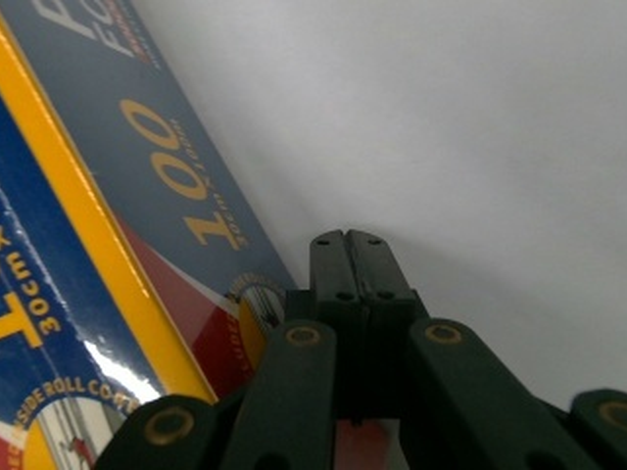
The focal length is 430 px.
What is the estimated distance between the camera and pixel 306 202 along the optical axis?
0.17m

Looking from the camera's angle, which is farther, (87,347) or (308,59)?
(308,59)

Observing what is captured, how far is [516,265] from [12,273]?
0.502ft

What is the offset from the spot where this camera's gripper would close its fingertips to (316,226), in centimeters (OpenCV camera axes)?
(-0.6, -1.0, 5.6)

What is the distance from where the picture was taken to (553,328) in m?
0.16

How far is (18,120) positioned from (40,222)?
0.063 feet

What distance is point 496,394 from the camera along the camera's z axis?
5.9 cm

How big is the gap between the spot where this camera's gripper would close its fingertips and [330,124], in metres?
0.07

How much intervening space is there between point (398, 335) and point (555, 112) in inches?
4.54

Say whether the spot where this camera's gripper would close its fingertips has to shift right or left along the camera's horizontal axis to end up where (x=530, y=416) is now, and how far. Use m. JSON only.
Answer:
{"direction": "right", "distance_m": 0.021}

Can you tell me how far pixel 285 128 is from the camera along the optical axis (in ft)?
0.55

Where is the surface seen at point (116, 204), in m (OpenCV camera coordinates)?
(-0.044, -0.007, 0.095)

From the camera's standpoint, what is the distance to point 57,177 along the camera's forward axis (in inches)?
3.04

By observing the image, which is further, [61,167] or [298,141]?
[298,141]

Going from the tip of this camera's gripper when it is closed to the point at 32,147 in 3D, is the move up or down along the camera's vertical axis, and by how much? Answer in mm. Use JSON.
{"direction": "up", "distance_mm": 23}

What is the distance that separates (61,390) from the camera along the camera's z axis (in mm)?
80

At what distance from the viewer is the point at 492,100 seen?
0.15m

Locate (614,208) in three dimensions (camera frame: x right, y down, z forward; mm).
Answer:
(106, -9, 150)

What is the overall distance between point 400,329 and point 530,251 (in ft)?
0.32

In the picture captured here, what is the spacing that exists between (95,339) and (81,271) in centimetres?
1.3

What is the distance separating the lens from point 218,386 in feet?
0.26

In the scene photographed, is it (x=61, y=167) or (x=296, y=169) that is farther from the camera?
(x=296, y=169)

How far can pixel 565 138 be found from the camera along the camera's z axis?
150 mm

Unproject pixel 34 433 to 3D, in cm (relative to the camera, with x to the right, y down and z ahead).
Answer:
(-5.5, 3.9, 8.3)

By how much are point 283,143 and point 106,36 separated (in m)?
0.07
